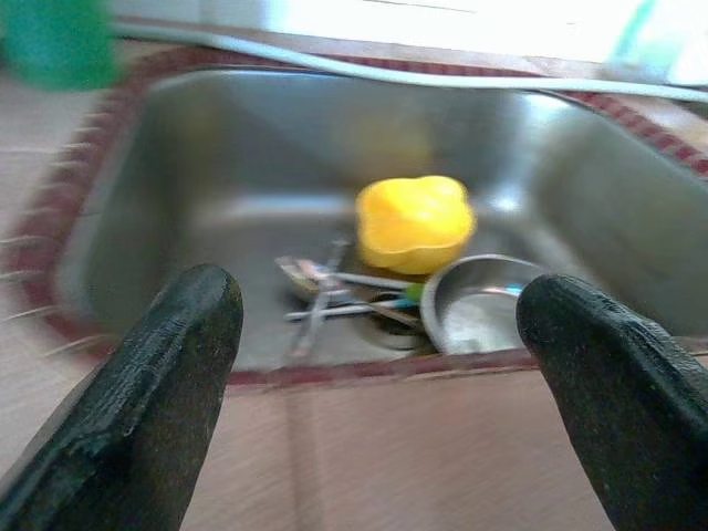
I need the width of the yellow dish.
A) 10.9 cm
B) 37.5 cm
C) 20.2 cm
A)
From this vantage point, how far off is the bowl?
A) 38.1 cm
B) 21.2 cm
A)
